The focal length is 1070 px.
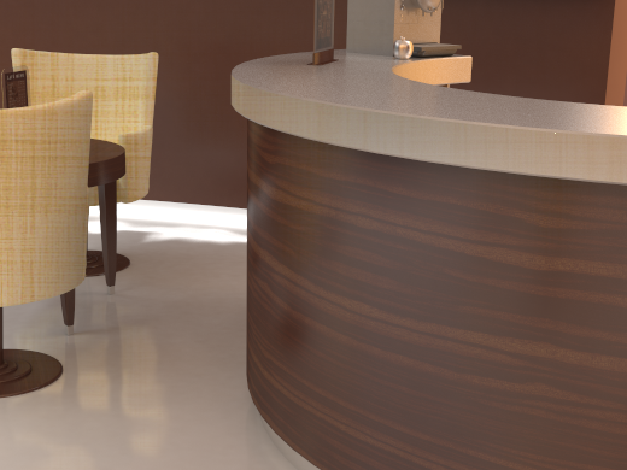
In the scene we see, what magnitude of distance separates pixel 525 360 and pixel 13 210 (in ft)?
5.70

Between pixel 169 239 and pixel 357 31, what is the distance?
79.5 inches

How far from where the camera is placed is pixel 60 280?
355 centimetres

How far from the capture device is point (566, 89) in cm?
507

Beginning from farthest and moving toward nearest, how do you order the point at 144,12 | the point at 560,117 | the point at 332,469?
the point at 144,12 → the point at 332,469 → the point at 560,117

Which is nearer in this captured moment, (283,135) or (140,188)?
(283,135)

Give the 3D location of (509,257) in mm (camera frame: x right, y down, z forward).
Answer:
(434, 50, 2372)

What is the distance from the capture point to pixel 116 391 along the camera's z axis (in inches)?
144

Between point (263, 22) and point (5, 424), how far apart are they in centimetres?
309

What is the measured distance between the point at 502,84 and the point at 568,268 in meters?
3.09

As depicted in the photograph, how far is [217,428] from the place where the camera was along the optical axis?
338 centimetres

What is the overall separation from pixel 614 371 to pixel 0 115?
6.41ft

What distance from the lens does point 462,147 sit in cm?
233

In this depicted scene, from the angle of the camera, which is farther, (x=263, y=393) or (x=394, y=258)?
(x=263, y=393)

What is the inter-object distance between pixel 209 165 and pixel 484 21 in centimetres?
178

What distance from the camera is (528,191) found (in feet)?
7.61

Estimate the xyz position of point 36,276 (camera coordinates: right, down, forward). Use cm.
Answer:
(-90, 14, 346)

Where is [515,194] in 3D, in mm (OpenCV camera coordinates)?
(439, -87, 2337)

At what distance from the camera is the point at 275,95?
2.81m

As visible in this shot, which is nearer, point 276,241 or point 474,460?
point 474,460

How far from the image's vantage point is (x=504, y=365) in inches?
95.6

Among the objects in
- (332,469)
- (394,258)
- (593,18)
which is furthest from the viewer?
(593,18)

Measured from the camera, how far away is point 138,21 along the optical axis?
238 inches
